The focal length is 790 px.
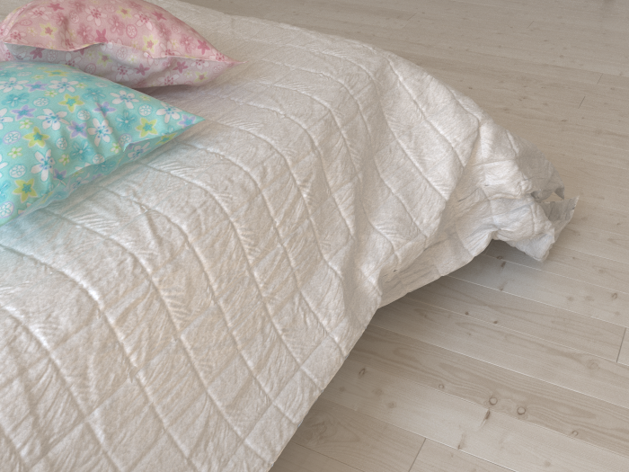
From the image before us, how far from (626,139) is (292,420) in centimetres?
160

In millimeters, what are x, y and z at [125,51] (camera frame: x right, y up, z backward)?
(-290, 282, -1192)

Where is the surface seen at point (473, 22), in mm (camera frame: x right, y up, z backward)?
(640, 858, -3143)

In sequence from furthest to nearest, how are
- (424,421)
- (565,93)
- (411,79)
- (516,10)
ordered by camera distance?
(516,10), (565,93), (411,79), (424,421)

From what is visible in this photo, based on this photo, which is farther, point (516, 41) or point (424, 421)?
point (516, 41)

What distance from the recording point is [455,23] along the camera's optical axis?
10.3 feet

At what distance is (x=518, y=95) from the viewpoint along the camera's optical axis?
253cm

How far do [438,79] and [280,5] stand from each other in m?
1.96

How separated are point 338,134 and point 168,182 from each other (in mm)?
348

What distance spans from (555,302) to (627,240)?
1.05 ft

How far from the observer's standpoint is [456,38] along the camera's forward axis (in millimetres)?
2986

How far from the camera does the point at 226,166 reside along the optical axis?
112 cm

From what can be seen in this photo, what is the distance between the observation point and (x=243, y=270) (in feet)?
3.56

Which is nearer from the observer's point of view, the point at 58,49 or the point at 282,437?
the point at 282,437

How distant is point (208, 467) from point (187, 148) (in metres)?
0.45

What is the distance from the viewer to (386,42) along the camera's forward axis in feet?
9.67

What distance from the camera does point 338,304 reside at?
1.22m

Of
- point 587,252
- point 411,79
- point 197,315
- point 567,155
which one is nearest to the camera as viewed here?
point 197,315

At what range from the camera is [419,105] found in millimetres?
1488

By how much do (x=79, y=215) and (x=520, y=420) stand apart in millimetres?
837

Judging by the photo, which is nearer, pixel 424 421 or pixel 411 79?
pixel 424 421

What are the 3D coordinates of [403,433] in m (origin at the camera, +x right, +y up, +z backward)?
(0.15, -0.33, -1.37)

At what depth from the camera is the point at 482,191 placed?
5.11ft
